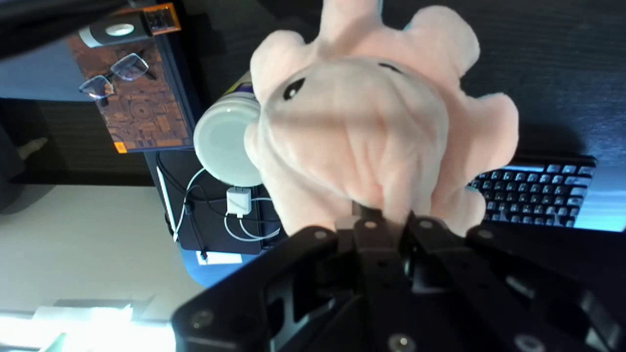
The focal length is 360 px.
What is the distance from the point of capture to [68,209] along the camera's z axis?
135.5 cm

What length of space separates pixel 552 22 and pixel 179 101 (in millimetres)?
548

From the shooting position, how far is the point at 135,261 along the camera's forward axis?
3.635 feet

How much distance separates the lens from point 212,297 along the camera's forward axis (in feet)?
0.299

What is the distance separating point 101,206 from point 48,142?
41.8 centimetres

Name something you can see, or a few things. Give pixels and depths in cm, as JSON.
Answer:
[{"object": "keyboard", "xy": [533, 191], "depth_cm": 59.7}]

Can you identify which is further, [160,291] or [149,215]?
[149,215]

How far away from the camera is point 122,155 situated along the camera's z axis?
1.496 meters

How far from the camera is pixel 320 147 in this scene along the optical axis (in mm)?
150

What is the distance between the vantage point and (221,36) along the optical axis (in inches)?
21.82

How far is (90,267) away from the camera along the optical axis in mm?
1096

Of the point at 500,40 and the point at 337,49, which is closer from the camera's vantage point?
the point at 337,49

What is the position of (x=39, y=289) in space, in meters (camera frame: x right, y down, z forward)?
(-0.791, 0.323, 1.032)

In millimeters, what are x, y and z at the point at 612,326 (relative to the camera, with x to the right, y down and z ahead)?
(72, 37, 88)

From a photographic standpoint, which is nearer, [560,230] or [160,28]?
[160,28]

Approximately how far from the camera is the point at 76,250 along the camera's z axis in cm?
116.4

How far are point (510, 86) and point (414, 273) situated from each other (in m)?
0.520

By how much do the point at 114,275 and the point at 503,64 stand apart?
112.1 centimetres
